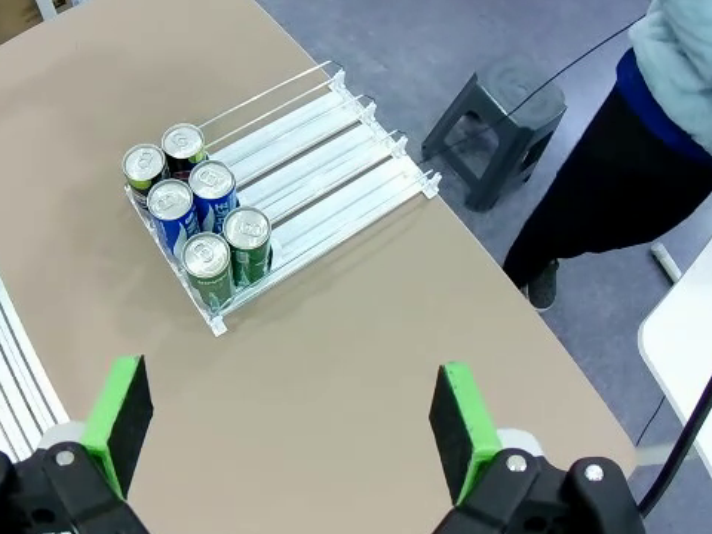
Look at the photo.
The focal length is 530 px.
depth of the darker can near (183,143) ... 63.6 centimeters
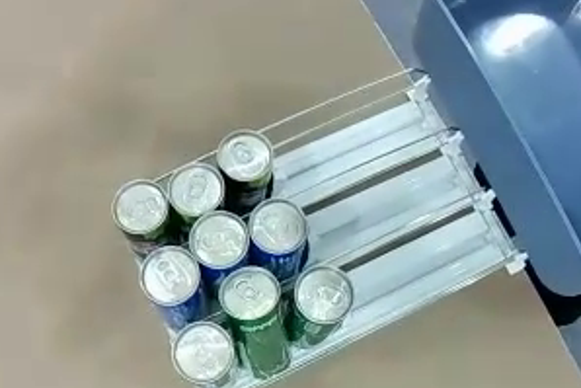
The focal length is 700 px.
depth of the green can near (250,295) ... 58.6 centimeters
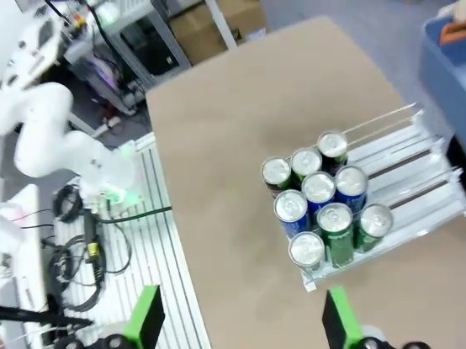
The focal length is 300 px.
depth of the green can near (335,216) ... 43.4 centimeters
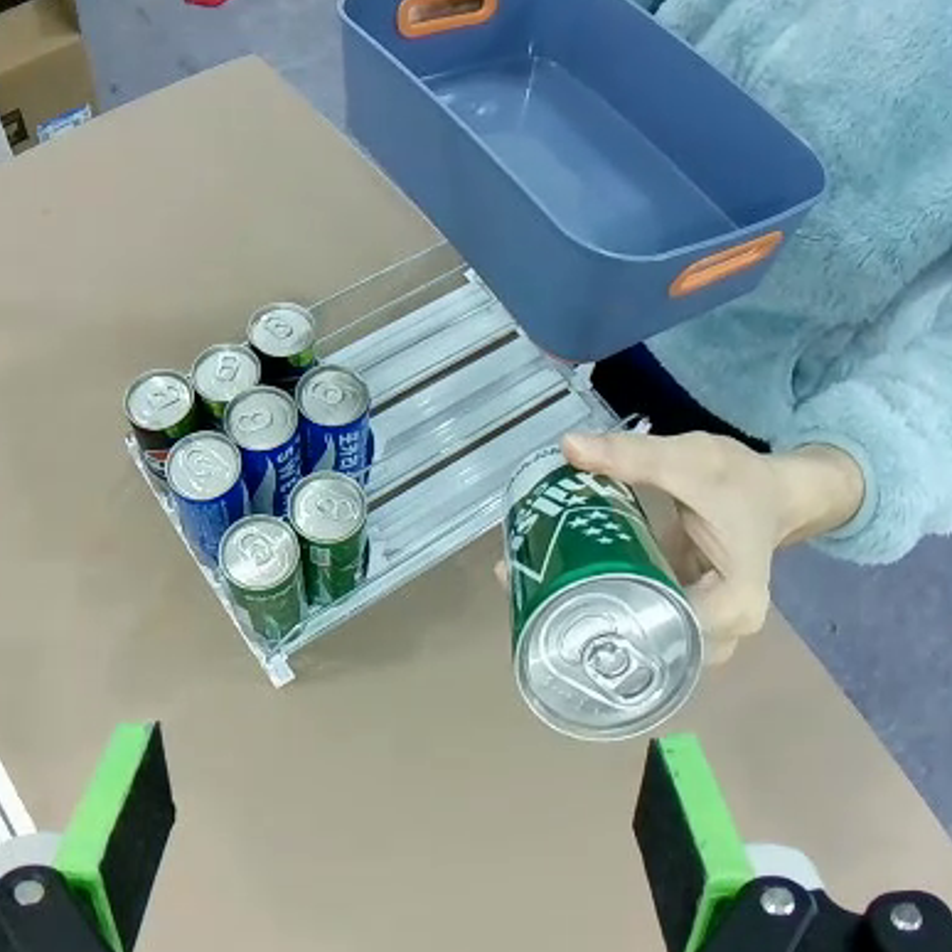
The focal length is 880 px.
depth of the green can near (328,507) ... 57.3 centimeters
